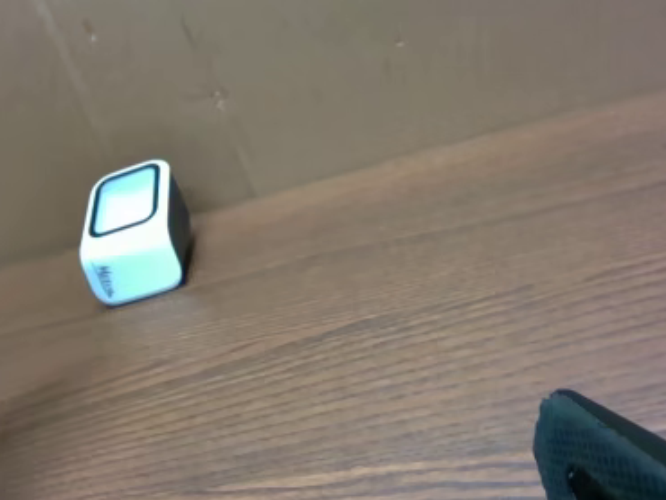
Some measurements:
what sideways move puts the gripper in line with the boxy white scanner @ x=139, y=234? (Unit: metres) 0.110 metres to the left.
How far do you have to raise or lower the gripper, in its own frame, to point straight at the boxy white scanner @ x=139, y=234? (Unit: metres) It's 0.172 metres down.
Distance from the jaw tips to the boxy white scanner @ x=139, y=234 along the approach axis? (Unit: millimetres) Around 392 millimetres forward.
